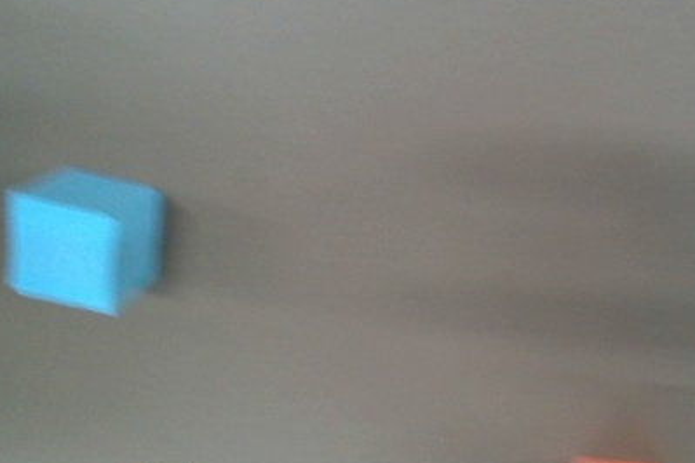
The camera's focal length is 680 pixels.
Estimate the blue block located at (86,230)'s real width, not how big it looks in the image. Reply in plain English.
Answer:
Somewhere near 8.9 cm.
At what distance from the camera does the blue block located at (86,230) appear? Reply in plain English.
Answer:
About 37.4 cm.
